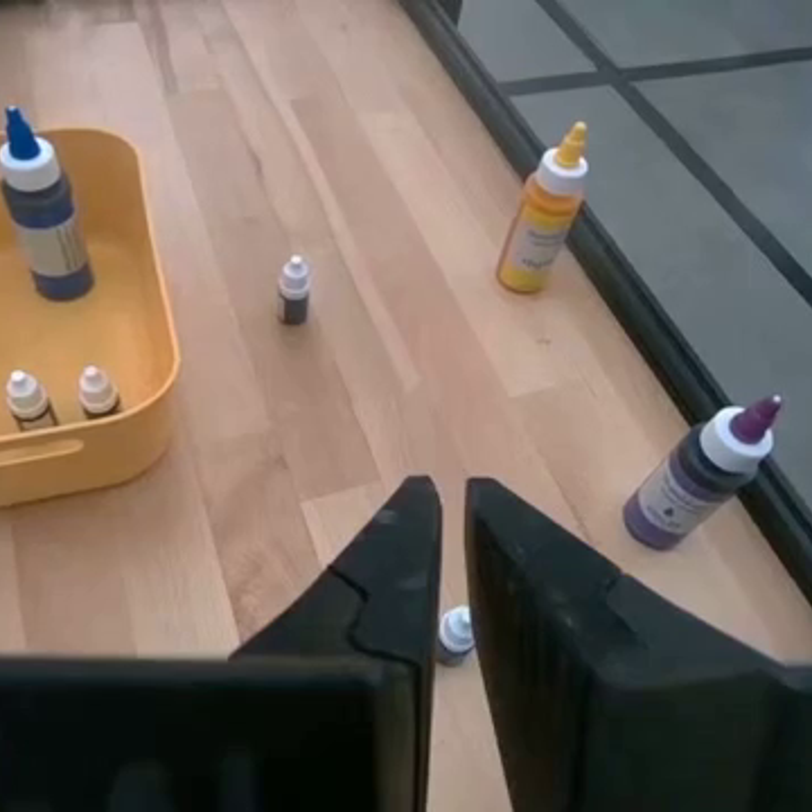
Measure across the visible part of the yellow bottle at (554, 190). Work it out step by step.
Real span ≈ 11.1 cm
Edges: (512, 286), (584, 124)
Span in pixels = √((584 − 512)² + (286 − 124)²) = 177 px
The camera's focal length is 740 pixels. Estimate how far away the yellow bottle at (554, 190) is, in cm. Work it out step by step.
Distance = focal length × real span ÷ span in pixels = 740 × 11.1 ÷ 177 = 46.4 cm
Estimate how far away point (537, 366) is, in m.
0.458
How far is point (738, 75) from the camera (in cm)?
231.4
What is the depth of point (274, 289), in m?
0.470
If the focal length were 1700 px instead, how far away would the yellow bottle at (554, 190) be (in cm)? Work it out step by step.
Distance = focal length × real span ÷ span in pixels = 1700 × 11.1 ÷ 177 = 106.6 cm
